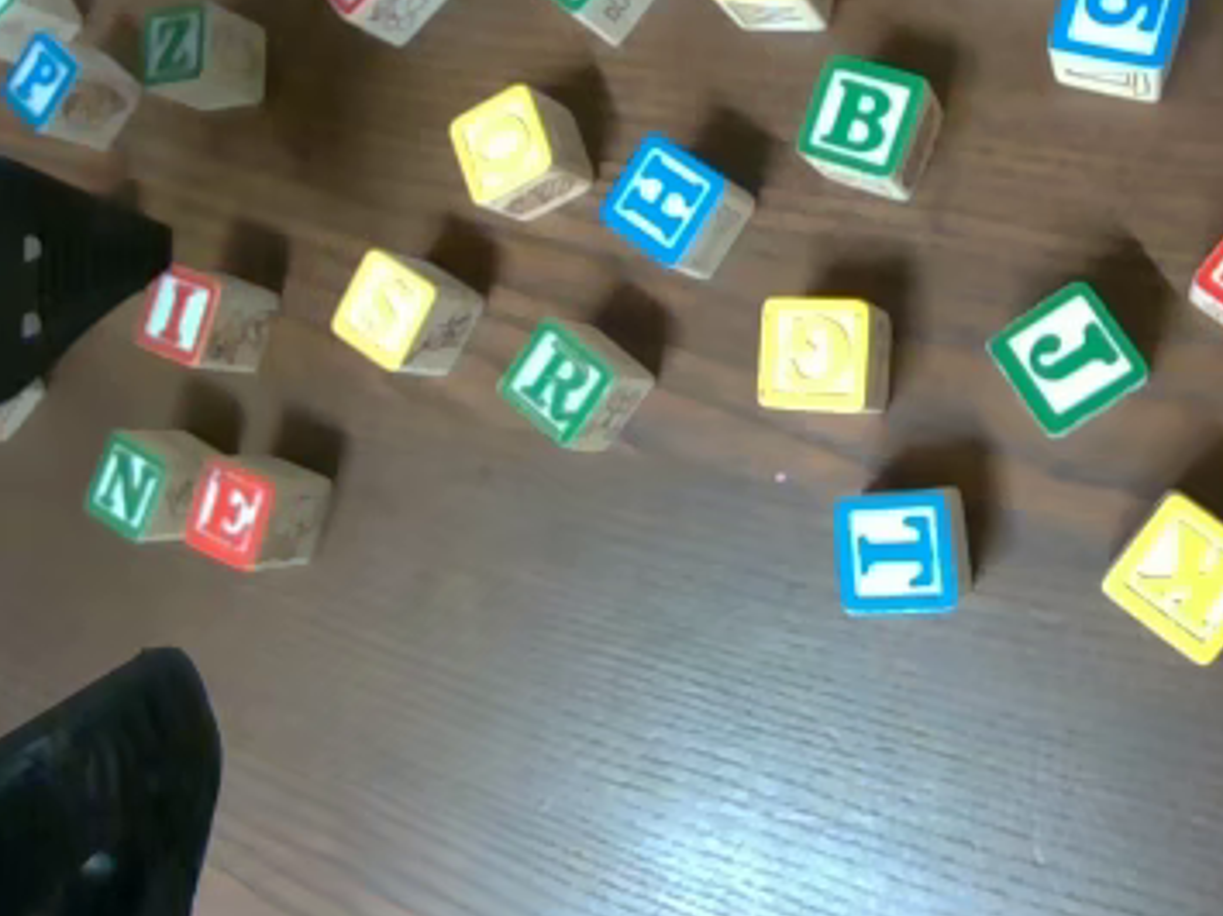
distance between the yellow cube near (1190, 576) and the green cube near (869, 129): 14.0cm
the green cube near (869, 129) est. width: 3.6cm
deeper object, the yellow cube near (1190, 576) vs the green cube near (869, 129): The green cube
